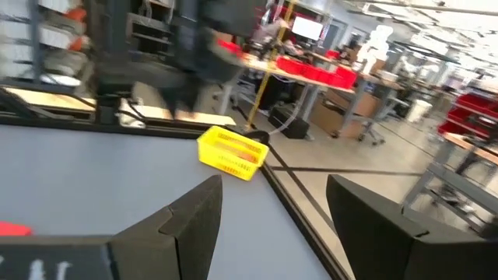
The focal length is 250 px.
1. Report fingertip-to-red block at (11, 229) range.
37.2 centimeters
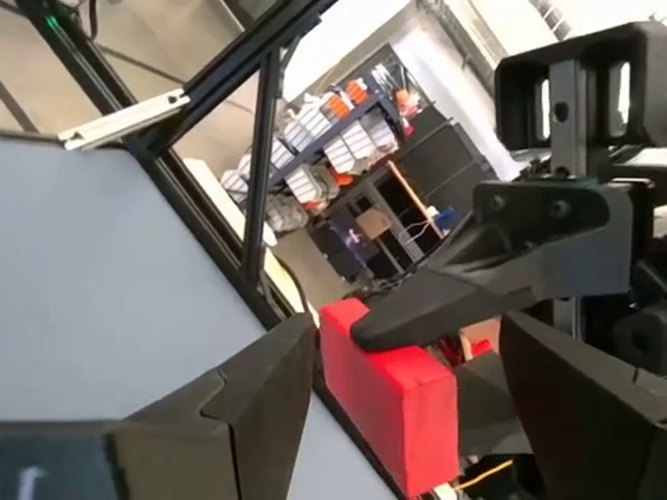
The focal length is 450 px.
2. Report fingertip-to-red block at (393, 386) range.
1.6 centimeters
